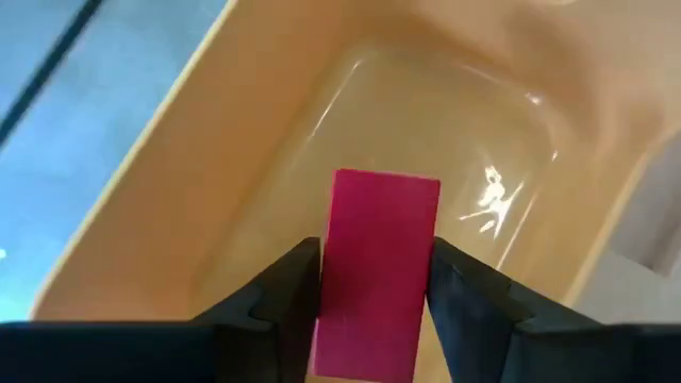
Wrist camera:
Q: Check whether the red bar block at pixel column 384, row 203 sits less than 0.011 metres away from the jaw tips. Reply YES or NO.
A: NO
